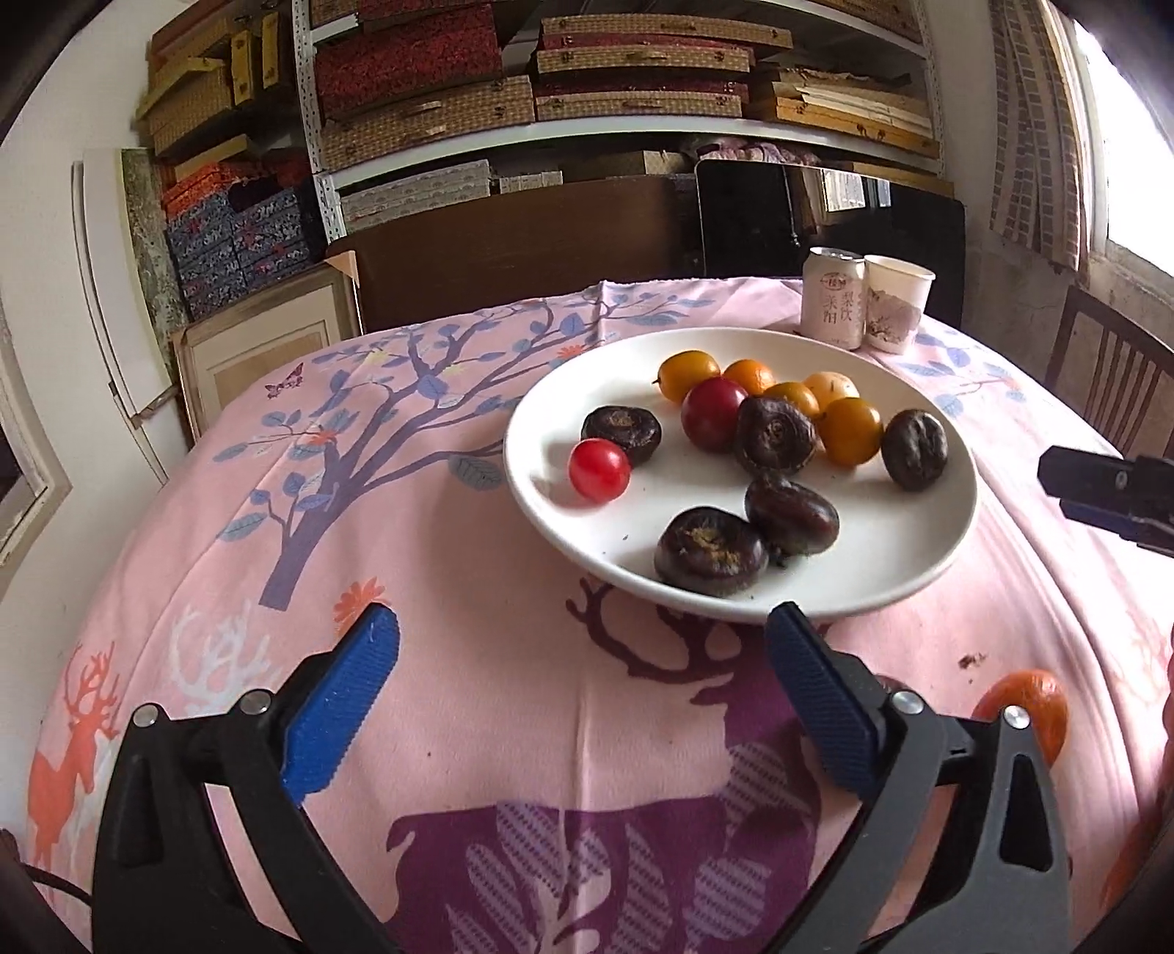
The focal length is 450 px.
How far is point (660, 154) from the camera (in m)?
0.95
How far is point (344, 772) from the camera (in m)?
0.13
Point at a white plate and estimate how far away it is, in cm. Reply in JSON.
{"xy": [899, 541], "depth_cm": 17.2}
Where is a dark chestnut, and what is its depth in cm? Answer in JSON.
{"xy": [706, 551], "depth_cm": 15.6}
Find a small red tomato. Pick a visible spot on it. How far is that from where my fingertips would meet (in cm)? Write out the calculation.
Where the fingertips would meet: pixel (580, 600), depth ~ 13.1 cm
Small red tomato: pixel (601, 472), depth ~ 20.4 cm
Forward = object depth - fingertip depth = 20.4 - 13.1 = 7.3 cm
Right of the fingertips ~ 0.9 cm
Down from the fingertips ~ -4.0 cm
Distance = sqrt(forward**2 + right**2 + down**2) = sqrt(7.3**2 + 0.9**2 + (-4.0)**2) = 8.4 cm
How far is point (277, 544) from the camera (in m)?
0.23
